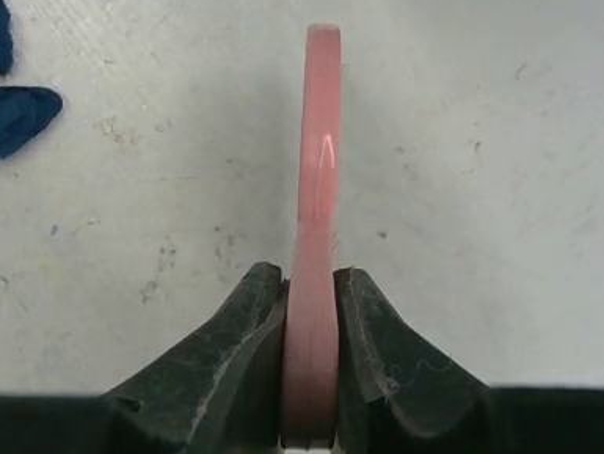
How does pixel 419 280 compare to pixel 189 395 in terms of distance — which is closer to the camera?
pixel 189 395

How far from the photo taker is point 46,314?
0.310 metres

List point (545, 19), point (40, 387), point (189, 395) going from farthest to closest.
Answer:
point (545, 19) → point (40, 387) → point (189, 395)

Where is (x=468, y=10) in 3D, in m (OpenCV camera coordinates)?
(0.090, -0.117, 0.360)

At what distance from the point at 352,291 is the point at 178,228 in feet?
0.710

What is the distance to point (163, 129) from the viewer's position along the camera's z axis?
12.42 inches

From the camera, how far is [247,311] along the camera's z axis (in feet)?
0.354

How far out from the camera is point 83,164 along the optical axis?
1.003 ft

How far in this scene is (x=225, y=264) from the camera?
0.334m

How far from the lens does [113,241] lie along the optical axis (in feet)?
1.034

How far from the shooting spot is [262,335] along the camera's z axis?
9.7cm

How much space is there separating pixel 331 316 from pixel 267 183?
8.78 inches

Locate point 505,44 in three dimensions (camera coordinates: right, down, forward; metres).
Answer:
(0.114, -0.101, 0.371)

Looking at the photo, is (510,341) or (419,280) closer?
(419,280)

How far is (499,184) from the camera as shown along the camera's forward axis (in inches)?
15.04

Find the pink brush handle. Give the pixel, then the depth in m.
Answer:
[319, 146], 0.168 m

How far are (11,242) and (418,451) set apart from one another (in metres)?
0.289

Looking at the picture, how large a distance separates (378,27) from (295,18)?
0.148 ft
